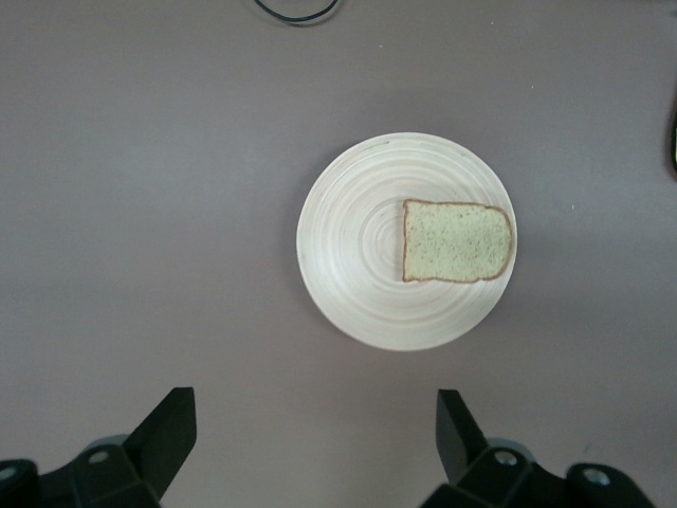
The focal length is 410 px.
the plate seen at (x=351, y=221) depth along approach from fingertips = 430 mm
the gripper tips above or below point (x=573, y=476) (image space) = above
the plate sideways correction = right: 24 mm
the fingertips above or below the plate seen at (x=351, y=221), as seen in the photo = below
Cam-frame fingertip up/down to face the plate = up
